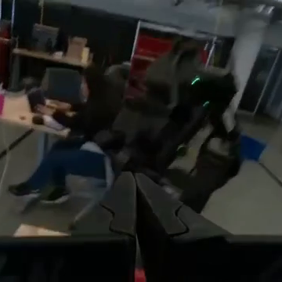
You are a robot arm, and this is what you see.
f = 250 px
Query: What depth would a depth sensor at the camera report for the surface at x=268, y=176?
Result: 13.4 feet
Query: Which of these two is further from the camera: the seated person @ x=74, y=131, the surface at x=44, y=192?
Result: the surface at x=44, y=192
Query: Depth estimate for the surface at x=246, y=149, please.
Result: 15.1 feet
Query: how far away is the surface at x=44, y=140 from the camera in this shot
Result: 6.9 feet
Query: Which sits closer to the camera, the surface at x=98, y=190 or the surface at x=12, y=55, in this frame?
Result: the surface at x=98, y=190
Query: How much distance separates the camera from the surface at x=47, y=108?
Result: 6.4 feet
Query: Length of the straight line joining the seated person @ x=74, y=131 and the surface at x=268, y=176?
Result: 11.0 feet
